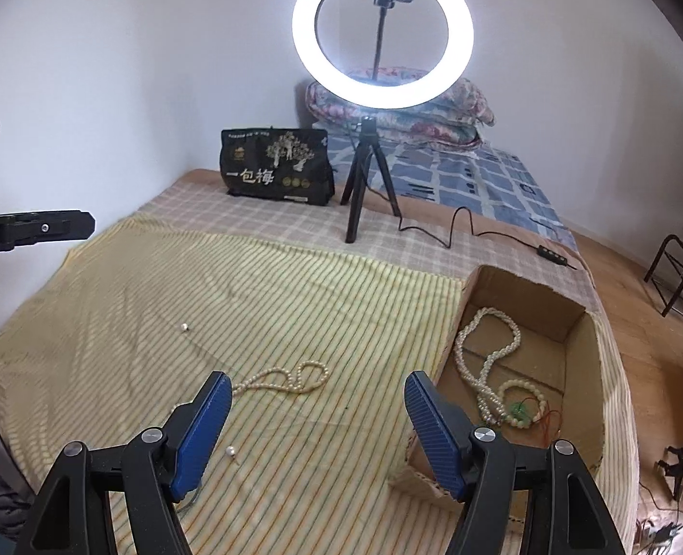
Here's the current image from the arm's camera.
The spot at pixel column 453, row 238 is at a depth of 48.5 centimetres.
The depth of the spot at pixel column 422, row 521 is 16.6 centimetres.
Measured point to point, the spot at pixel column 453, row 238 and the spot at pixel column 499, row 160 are 94.2 centimetres apart.
